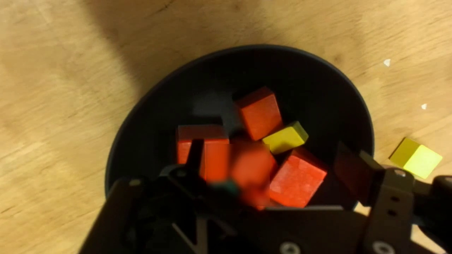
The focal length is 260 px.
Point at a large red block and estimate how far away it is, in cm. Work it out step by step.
Position in the image: (255, 166)
Endpoints: (254, 142), (254, 187)
Size in the image = 187 - 142 = 45 px
Actual size ≈ 3.6 cm
Depth = focal length · actual size / size in the image = 260 · 3.6 / 45 = 20.8 cm
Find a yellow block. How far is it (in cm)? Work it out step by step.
Position in the image: (287, 138)
Endpoints: (269, 148), (304, 129)
Size in the image = √((304 - 269)² + (148 - 129)²) = 40 px
Actual size ≈ 3.1 cm
Depth = focal length · actual size / size in the image = 260 · 3.1 / 40 = 20.1 cm
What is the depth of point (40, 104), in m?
0.18
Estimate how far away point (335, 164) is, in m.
0.17
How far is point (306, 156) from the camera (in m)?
0.21
